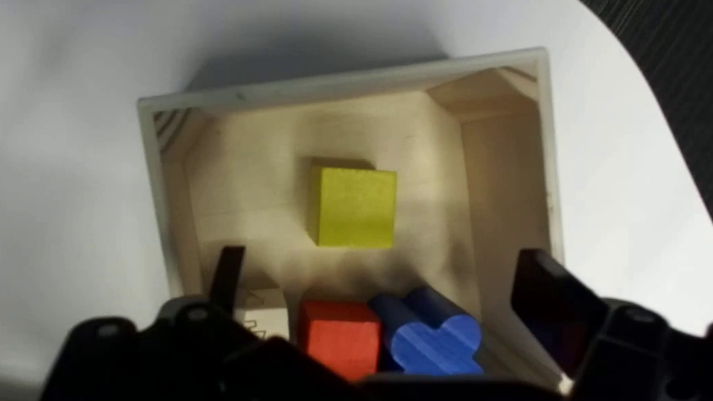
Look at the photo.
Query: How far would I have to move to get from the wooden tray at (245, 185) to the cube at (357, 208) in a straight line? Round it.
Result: Roughly 5 centimeters
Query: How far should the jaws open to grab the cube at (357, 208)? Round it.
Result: Roughly 3 centimeters
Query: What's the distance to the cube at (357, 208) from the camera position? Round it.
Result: Roughly 19 centimeters
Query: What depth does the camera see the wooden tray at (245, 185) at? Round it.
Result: Roughly 22 centimeters
